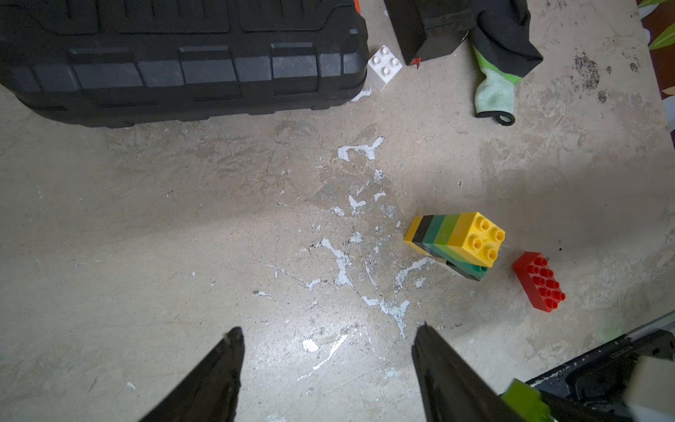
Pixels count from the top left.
Question: Let me know the depth of the counter seen at (219, 237).
Answer: Approximately 24.0 cm.

Question: Let me know the depth of the half-built giraffe seen at (456, 241).
Answer: Approximately 19.7 cm.

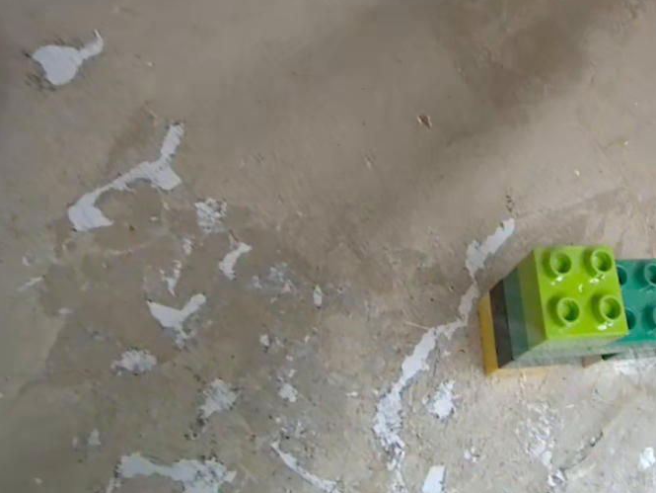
Question: Let me know the depth of point (428, 279).
Answer: Approximately 30.7 cm.

Question: Let me know the depth of point (173, 311).
Answer: Approximately 29.8 cm.

